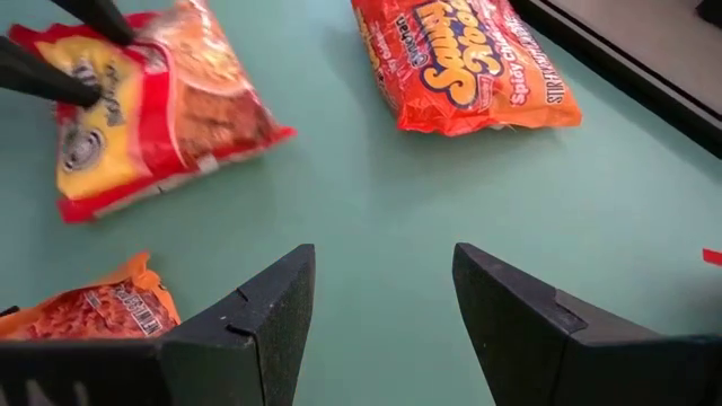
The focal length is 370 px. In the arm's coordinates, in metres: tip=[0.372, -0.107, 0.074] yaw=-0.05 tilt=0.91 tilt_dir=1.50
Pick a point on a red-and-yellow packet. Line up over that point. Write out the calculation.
Red-and-yellow packet: pixel (467, 74)
Going straight down, the gripper lands at: (377, 329)
Offset right in the picture ≈ 0.052 m
Offset up in the picture ≈ 0.135 m
Picture right, in the arm's axes = (cos(yaw), sin(yaw)) = (cos(-0.05), sin(-0.05)) = (0.999, -0.050)
Picture up, in the arm's axes = (-sin(yaw), cos(yaw)) = (0.050, 0.999)
Move = offset right × picture right + offset up × picture up = 0.052 × (0.999, -0.050) + 0.135 × (0.050, 0.999) = (0.059, 0.132) m
Goal = tip + move = (0.372, -0.107) + (0.059, 0.132) = (0.431, 0.025) m
Length of the move = √(0.059² + 0.132²) = 0.145 m
Lined up to begin with (within 0.02 m)? 0.145 ≥ 0.02, so no
